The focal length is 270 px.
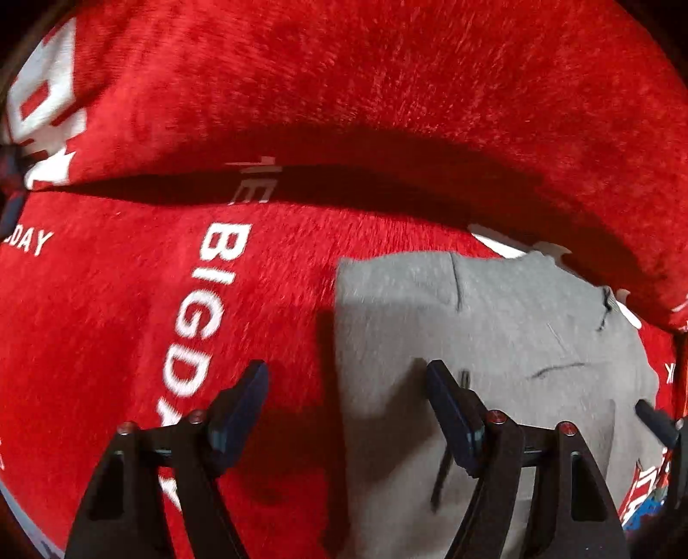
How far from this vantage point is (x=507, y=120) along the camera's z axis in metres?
0.080

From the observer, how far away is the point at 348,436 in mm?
117

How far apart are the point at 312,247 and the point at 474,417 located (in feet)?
0.417

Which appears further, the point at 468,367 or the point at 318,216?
the point at 318,216

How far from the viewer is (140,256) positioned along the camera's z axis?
0.154 metres

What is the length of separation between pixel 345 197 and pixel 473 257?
0.335ft

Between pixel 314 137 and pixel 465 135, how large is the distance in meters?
0.069

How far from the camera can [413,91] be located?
0.078 meters

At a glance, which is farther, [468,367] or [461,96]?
[468,367]

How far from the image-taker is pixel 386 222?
17.3cm

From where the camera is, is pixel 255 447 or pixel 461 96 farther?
pixel 255 447

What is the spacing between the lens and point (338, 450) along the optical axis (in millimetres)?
122

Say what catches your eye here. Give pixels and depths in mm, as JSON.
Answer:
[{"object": "red blanket", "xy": [129, 323], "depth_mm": 140}, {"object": "grey garment", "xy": [486, 344], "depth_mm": 143}]

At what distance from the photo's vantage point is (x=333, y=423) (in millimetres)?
127

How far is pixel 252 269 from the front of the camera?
15.3 centimetres

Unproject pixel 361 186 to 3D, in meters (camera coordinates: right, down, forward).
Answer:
(0.011, -0.071, 0.168)

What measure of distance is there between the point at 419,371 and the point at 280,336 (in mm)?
76

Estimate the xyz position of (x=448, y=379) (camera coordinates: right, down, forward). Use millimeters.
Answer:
(42, 36, 99)
